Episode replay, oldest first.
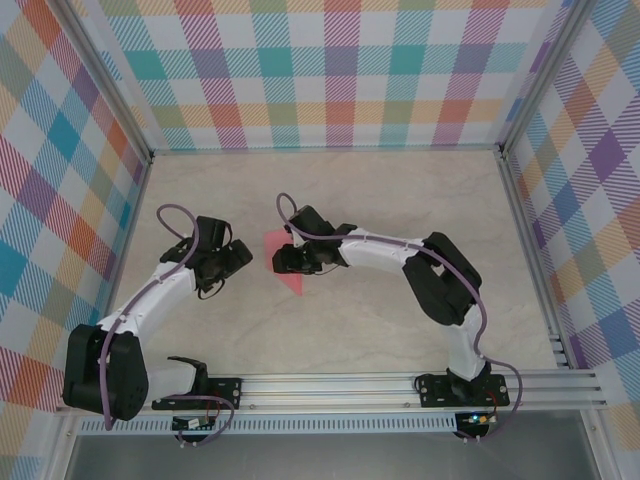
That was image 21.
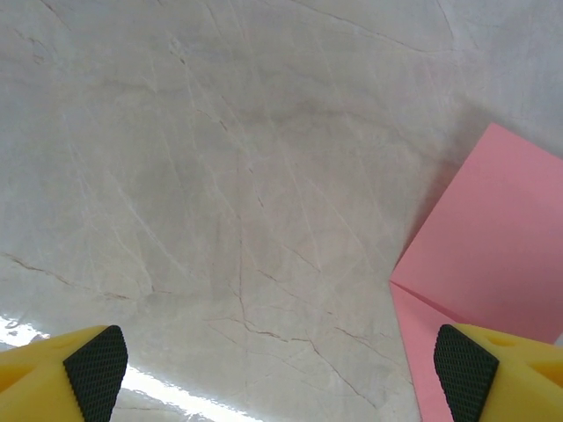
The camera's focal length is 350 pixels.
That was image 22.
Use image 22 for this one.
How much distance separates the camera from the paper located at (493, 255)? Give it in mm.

204 millimeters

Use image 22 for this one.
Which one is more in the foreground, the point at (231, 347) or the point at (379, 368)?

the point at (231, 347)

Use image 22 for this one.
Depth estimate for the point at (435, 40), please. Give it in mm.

186 millimeters

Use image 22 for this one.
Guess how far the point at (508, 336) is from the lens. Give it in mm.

79 millimeters

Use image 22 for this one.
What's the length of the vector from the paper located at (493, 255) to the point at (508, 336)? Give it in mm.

145 millimeters

